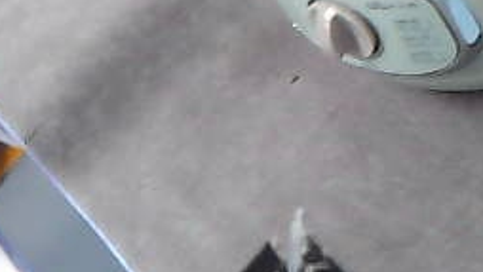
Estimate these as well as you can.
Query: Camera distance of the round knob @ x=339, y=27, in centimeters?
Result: Maybe 40.9 centimeters.
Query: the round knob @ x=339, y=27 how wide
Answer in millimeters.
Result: Best guess: 38 millimeters.
